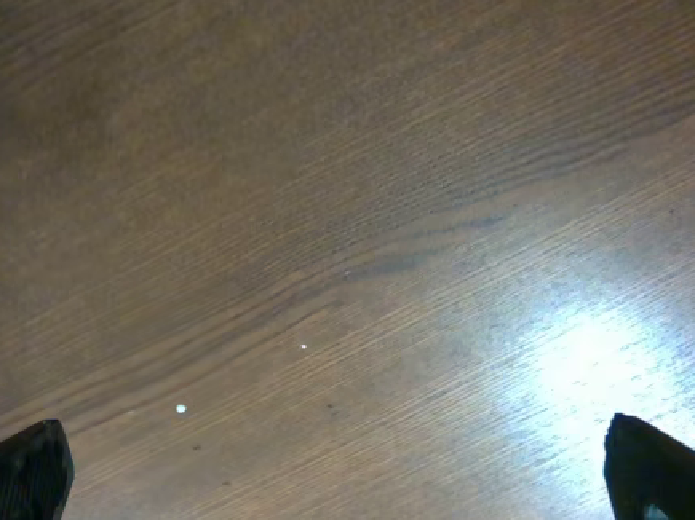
The scene depth at the spot at pixel (548, 484) is 30.7 centimetres.
Straight-line distance, the spot at pixel (548, 484) to the spot at pixel (368, 385): 12.5 centimetres.
Weighing the spot at pixel (673, 492) against the spot at pixel (510, 393) for camera distance, the nearer is the spot at pixel (673, 492).
The distance from the camera to the spot at pixel (368, 385) is 28.5 centimetres.
The depth of the spot at pixel (544, 271) is 28.5 centimetres.
Looking through the camera, the spot at pixel (339, 58) is about 25.7 centimetres away.
The spot at pixel (173, 329) sits 26.8 centimetres from the camera.
The straight-line distance between the spot at pixel (510, 393) and the spot at pixel (673, 492) is 22.4 centimetres.
